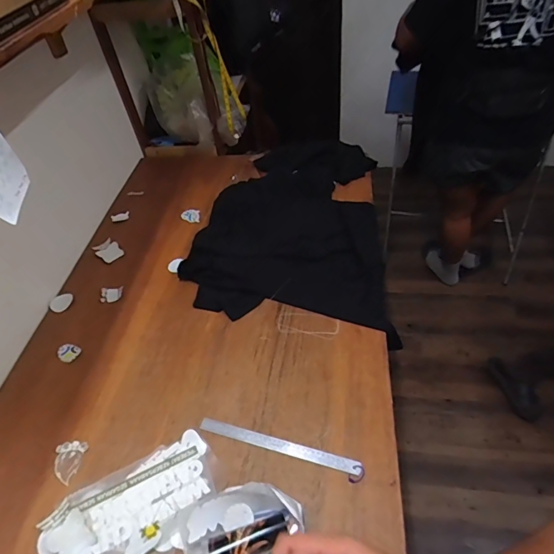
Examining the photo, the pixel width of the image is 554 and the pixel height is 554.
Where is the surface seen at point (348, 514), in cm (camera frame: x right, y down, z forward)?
(12.9, 42.5, 73.7)

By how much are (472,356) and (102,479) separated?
5.331 feet

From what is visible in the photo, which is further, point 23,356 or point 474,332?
point 474,332

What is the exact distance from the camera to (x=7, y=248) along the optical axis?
1047mm

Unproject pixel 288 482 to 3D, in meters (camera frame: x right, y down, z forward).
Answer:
(0.021, 0.390, 0.780)

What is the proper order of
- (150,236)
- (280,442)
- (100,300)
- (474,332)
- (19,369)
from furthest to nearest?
(474,332)
(150,236)
(100,300)
(19,369)
(280,442)

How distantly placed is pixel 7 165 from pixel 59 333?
595 millimetres

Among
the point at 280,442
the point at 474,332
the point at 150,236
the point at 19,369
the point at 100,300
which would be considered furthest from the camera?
the point at 474,332

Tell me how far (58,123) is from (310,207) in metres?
0.820

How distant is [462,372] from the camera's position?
5.927ft

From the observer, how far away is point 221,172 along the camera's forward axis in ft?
4.970

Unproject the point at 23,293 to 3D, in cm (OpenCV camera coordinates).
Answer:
(-66.4, 4.2, 107.8)

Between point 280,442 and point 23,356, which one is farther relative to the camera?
point 23,356

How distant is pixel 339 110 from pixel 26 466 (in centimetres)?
248.2

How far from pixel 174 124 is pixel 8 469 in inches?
48.47

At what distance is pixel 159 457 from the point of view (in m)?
0.826

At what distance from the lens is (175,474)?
2.647 feet

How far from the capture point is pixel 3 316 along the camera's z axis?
1032 mm

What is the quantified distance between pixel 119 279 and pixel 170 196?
0.409 metres

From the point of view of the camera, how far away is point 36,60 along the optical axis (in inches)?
45.11

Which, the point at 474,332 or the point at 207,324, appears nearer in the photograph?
the point at 207,324

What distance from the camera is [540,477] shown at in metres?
1.510

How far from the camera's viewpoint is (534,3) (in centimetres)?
125.6
